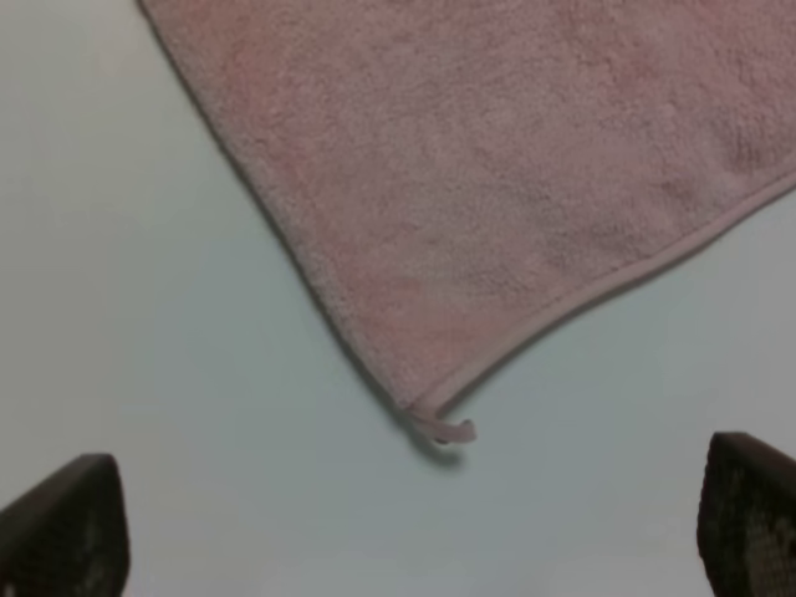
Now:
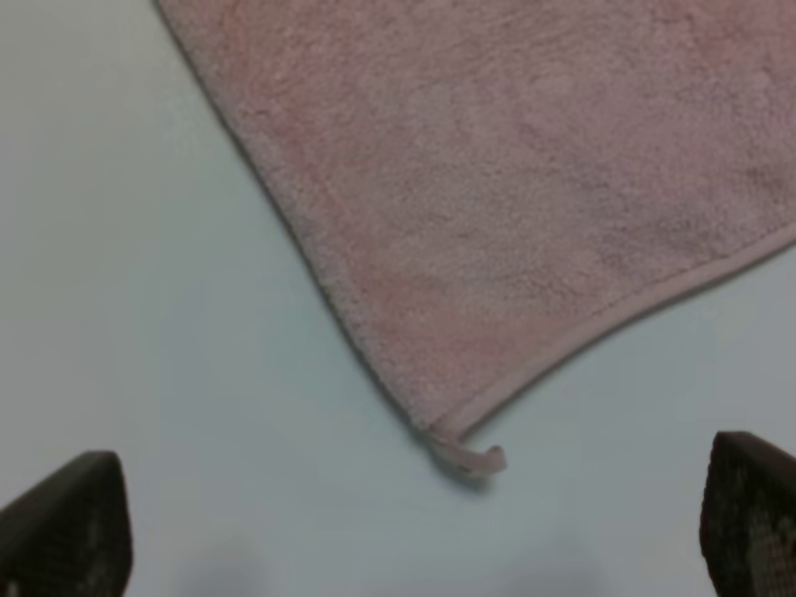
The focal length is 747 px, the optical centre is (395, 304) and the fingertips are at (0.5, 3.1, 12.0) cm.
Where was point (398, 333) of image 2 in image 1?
[380, 325]
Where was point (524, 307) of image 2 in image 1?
[485, 302]
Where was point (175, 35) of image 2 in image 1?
[183, 78]
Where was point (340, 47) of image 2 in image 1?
[323, 87]
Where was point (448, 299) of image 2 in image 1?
[421, 295]
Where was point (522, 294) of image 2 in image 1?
[484, 290]
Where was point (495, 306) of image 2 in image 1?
[461, 301]
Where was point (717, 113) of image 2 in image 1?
[634, 138]
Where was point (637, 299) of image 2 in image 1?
[578, 293]
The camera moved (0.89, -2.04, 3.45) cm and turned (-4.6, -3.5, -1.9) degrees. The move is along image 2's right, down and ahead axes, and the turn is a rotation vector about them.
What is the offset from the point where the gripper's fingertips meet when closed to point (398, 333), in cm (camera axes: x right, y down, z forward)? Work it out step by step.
Same point in image 1: (380, 325)
Lens distortion: small
Without the rotation = (380, 325) rotated by (4.6, 3.5, 1.9) degrees = (426, 265)
Shift in y = 265 - 333 = -68 px
Pixels from centre = 265 - 304 = -39 px
Depth = (focal length * move down - pixels from centre * move ahead) / shift = (747 * (-2.04) - (-39) * 3.45) / (-68) = (-1523.88 - (-134.55)) / (-68) = -1389.33 / (-68) = 20.4 cm
Right of the camera = (x - centre x) * depth / focal length = (398 - 395) * 20.4 / 747 = 0.1 cm
Down from the camera = (y - centre y) * depth / focal length = (333 - 304) * 20.4 / 747 = 0.8 cm
Offset = (right, down, depth) - fingertips = (0.1, 0.8, 20.4) - (0.5, 3.1, 12.0) = (-0.4, -2.3, 8.4) cm
Would closing now pinch that exact spot? no
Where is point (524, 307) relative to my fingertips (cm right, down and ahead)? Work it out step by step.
Same point in image 1: (485, 302)
Lens distortion: small
Without the rotation = (485, 302) rotated by (4.6, 3.5, 1.9) degrees = (533, 245)
Shift in y = 245 - 307 = -62 px
Pixels from centre = 245 - 304 = -59 px
Depth = (focal length * move down - pixels from centre * move ahead) / shift = (747 * (-2.04) - (-59) * 3.45) / (-62) = (-1523.88 - (-203.55)) / (-62) = -1320.33 / (-62) = 21.3 cm
Right of the camera = (x - centre x) * depth / focal length = (524 - 395) * 21.3 / 747 = 3.7 cm
Down from the camera = (y - centre y) * depth / focal length = (307 - 304) * 21.3 / 747 = 0.1 cm
Offset = (right, down, depth) - fingertips = (3.7, 0.1, 21.3) - (0.5, 3.1, 12.0) = (3.2, -3.0, 9.3) cm
Would closing now pinch that exact spot? no
